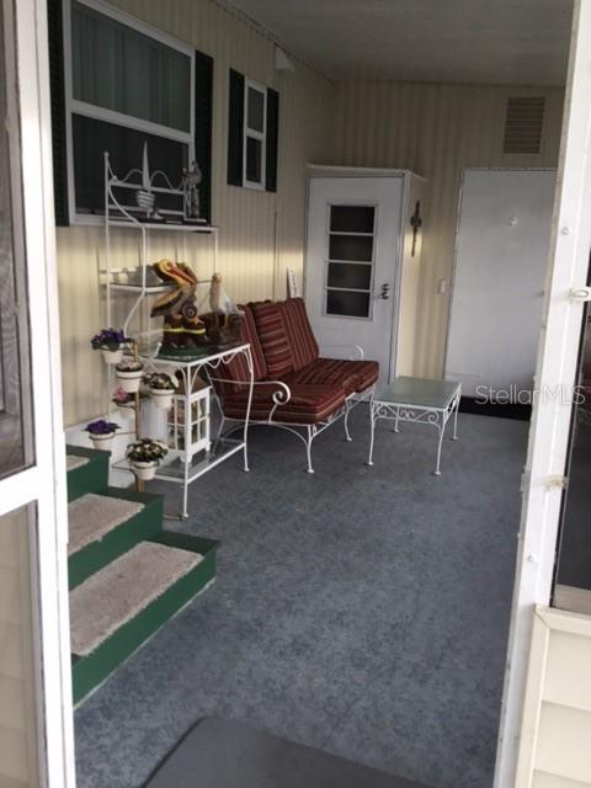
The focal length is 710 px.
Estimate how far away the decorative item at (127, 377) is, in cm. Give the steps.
Edge pixels: (129, 360), (129, 393)
True size ≈ 15.7 cm
Size in the image = 393 − 360 = 33 px
Distance from the camera = focal length × true size ÷ size in the image = 710 × 15.7 ÷ 33 = 337.8 cm
